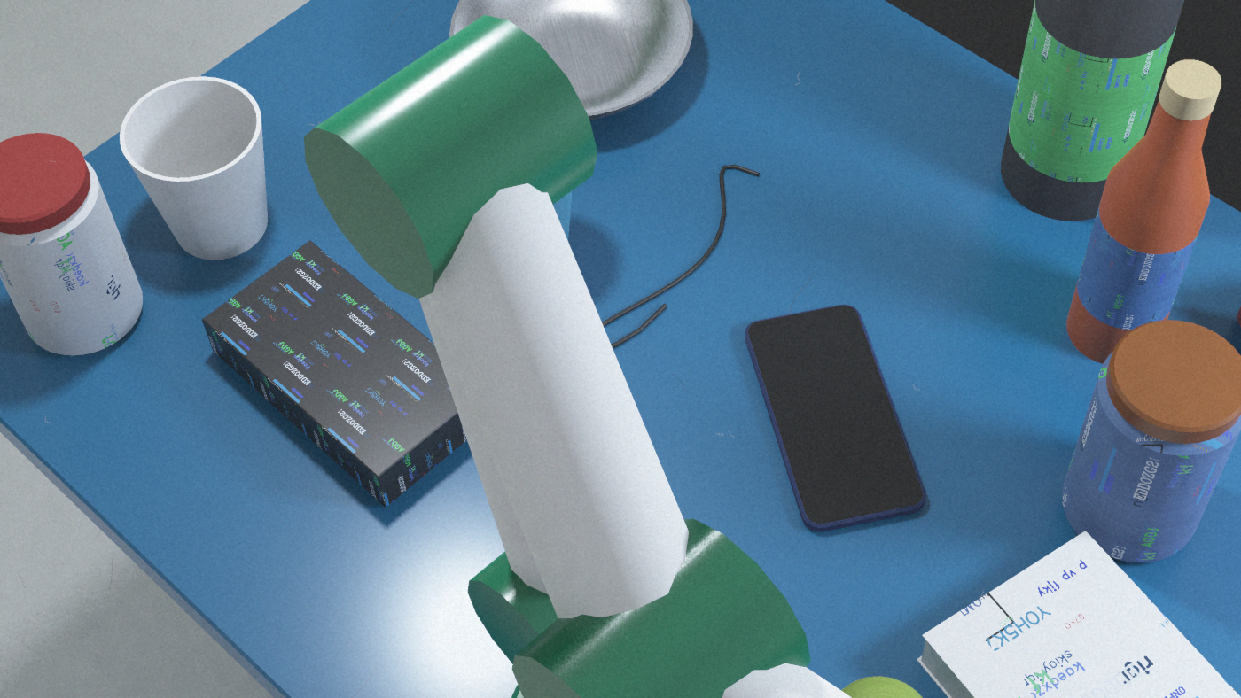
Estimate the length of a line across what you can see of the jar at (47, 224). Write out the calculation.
Physical size ≈ 15.0 cm
Edges: (13, 137), (97, 350)
Size in the image = √((97 - 13)² + (350 - 137)²) = 229 px
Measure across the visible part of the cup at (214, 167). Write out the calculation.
Physical size ≈ 12.0 cm
Edges: (163, 85), (259, 239)
Size in the image = √((259 - 163)² + (239 - 85)²) = 181 px
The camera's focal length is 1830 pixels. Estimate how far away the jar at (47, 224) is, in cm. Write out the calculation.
Distance = focal length · physical size / size in the image = 1830 · 15.0 / 229 = 119.9 cm
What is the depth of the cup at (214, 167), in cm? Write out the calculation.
Distance = focal length · physical size / size in the image = 1830 · 12.0 / 181 = 121.3 cm
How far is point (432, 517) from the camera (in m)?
1.122
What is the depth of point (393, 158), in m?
0.641
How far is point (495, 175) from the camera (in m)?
0.657
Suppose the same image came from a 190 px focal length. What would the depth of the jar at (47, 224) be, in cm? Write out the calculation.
Distance = focal length · physical size / size in the image = 190 · 15.0 / 229 = 12.4 cm
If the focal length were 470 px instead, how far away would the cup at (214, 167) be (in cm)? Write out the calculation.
Distance = focal length · physical size / size in the image = 470 · 12.0 / 181 = 31.2 cm
